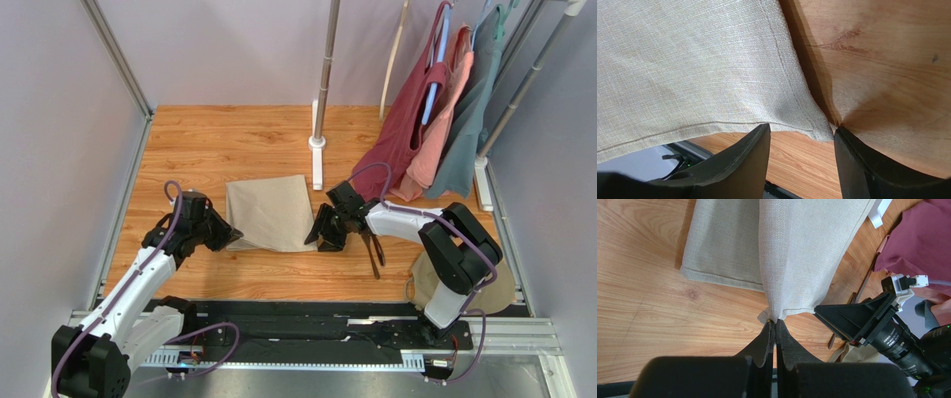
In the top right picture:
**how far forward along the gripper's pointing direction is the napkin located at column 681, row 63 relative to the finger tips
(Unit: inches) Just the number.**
2.0

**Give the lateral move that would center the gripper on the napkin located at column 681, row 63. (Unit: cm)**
left by 8.9

